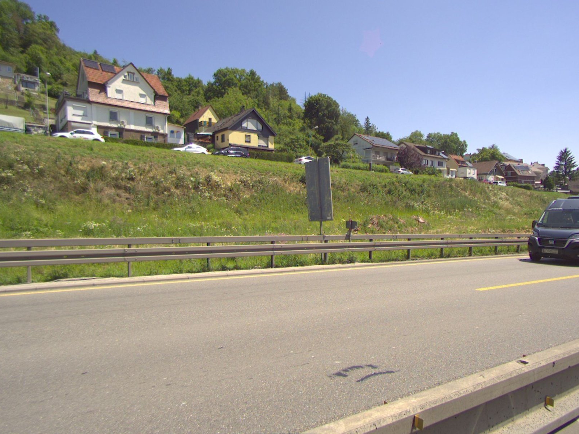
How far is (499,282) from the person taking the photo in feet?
28.2

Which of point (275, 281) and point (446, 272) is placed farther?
point (446, 272)

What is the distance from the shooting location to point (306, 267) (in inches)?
406

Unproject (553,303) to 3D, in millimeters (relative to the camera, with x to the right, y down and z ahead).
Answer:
(4823, 1533, 6530)

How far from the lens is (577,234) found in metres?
13.4

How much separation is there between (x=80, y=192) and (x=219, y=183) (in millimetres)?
10451

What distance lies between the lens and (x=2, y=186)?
63.5ft

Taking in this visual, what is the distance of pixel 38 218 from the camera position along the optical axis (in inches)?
678

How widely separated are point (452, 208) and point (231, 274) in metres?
39.7

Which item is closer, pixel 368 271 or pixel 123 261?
pixel 123 261

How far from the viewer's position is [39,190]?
2042 cm

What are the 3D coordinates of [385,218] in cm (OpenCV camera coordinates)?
(686, 13, 2553)

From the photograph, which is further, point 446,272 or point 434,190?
point 434,190

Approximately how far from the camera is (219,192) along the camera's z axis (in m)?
28.3

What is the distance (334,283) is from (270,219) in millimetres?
19090

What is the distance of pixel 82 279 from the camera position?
782cm

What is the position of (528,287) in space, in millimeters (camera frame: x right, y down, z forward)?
(5356, 1525, 7989)

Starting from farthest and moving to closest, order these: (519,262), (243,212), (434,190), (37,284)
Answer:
(434,190), (243,212), (519,262), (37,284)

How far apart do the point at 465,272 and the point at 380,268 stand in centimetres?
235

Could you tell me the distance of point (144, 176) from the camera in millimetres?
25922

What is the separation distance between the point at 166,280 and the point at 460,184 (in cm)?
5125

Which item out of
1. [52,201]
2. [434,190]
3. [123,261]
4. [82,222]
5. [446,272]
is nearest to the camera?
[123,261]

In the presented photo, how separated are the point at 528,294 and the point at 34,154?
2585 centimetres
